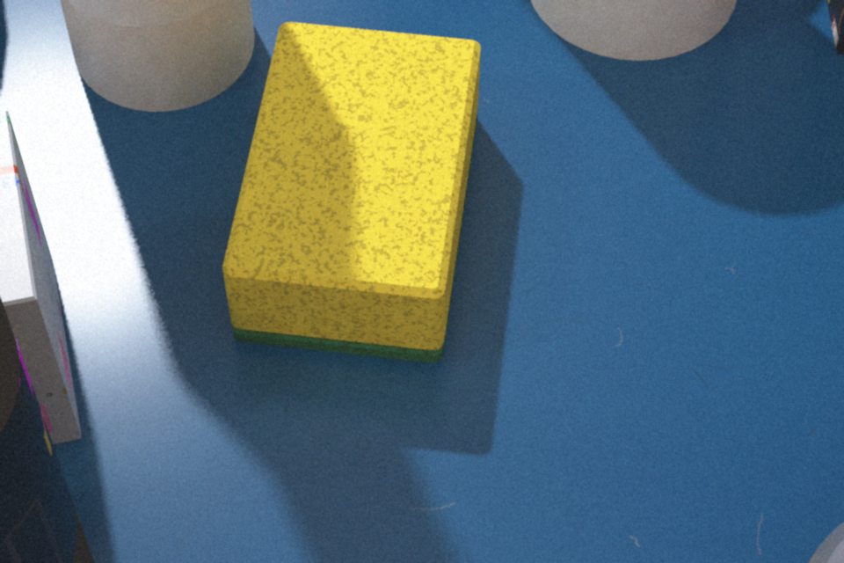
Camera-to-spot at (20, 193) range?
17.9 inches.
Quick one: depth of the sponge seen at (355, 193)?
19.6 inches.
What distance is the spot at (37, 340) from the camera at?
17.7 inches.
Let me check the distance from the sponge seen at (355, 193) to the spot at (20, 193).
3.8 inches.
From where this photo was taken, how far away is the spot at (272, 76)?
20.6 inches.
Distance of the spot at (98, 194) from the lens?
21.4 inches.
What's the camera's distance to the spot at (429, 193)?
19.6 inches.
What's the camera's distance to the spot at (337, 441)?
19.5 inches.
